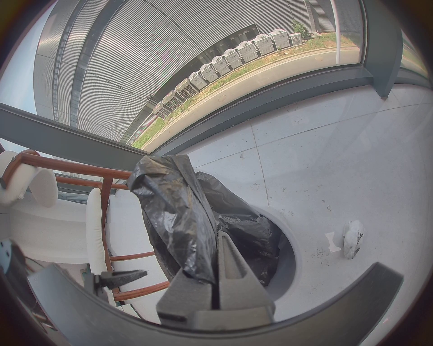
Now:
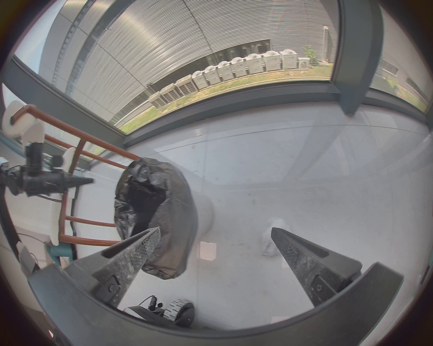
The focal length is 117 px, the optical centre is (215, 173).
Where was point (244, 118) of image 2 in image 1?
[292, 114]
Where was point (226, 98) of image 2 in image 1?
[266, 94]
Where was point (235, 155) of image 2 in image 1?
[297, 159]
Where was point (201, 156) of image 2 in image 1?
[256, 166]
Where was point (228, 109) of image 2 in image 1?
[271, 106]
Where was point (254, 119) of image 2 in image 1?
[305, 115]
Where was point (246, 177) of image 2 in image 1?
[316, 183]
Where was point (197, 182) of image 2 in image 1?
[260, 197]
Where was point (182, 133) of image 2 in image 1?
[220, 142]
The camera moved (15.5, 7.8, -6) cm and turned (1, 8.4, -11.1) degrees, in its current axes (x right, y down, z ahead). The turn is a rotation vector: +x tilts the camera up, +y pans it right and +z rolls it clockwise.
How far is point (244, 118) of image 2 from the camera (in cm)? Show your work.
Same point in image 1: (292, 114)
Lens distortion: too large to triangulate
Depth: about 48.7 cm
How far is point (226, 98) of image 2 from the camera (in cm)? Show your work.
Same point in image 1: (266, 94)
Lens distortion: too large to triangulate
Depth: about 50.2 cm
